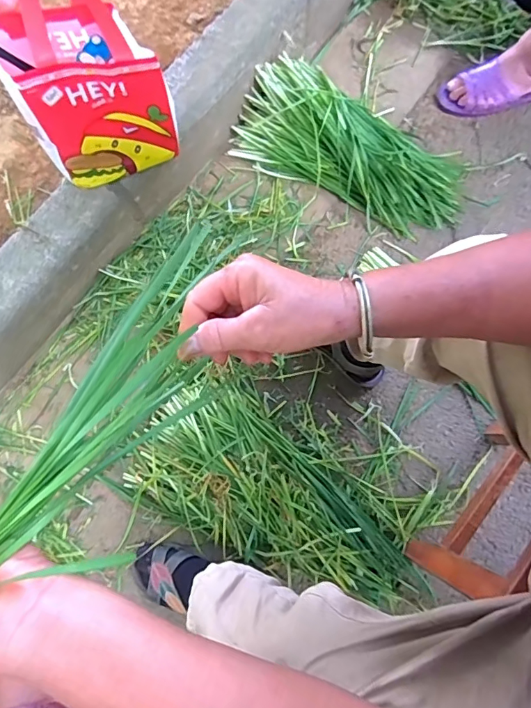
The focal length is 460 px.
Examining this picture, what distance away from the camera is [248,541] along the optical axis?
71.1cm

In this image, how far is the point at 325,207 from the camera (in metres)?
0.88

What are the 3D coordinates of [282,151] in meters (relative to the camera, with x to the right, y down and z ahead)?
(0.033, -0.387, 0.883)

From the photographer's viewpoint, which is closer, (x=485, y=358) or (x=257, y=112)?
(x=485, y=358)

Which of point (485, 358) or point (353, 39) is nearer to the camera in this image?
point (485, 358)

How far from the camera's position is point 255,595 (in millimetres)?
428

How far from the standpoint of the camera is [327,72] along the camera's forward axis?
0.94 metres

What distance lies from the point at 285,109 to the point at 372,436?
61.5 cm

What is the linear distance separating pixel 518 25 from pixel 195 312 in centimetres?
106.8

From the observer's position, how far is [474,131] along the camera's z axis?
0.92 m

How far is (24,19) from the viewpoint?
0.56 m

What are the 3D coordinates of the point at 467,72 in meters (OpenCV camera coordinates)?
(0.401, -0.555, 0.914)

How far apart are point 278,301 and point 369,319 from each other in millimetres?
62

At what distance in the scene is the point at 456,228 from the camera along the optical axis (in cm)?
87.1

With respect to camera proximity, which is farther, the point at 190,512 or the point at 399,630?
the point at 190,512

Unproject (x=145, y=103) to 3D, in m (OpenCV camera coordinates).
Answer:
(-0.167, -0.347, 0.642)

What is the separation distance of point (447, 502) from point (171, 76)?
860 millimetres

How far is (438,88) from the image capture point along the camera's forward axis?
93.9 centimetres

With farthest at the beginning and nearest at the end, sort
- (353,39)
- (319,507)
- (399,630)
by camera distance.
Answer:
(353,39) > (319,507) > (399,630)

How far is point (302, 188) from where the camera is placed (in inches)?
35.07

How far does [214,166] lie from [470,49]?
23.29 inches

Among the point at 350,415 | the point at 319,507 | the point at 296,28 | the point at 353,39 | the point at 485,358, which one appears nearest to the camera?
the point at 485,358
